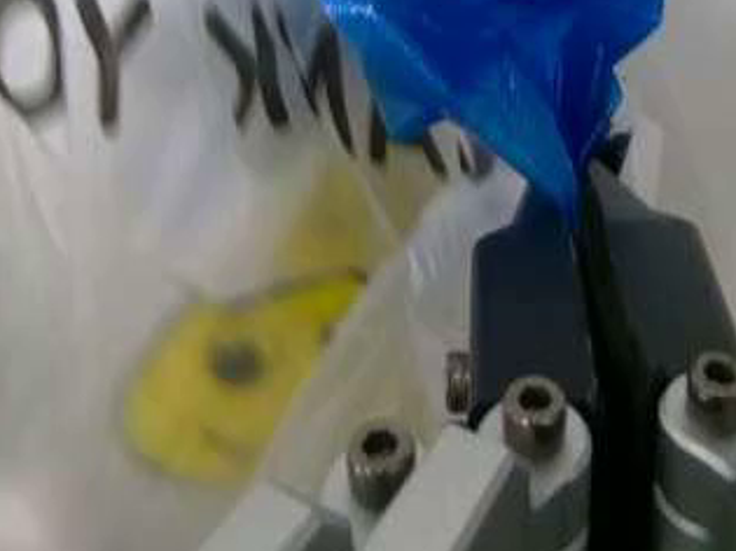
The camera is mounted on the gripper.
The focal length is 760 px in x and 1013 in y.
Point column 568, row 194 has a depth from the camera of 11 centimetres.
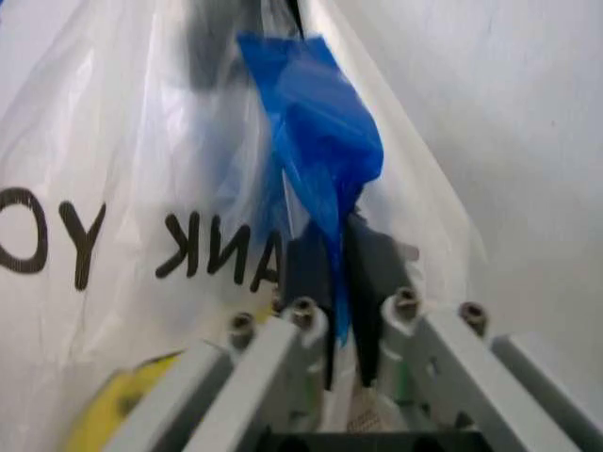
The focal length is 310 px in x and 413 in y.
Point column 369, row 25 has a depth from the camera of 20 centimetres.
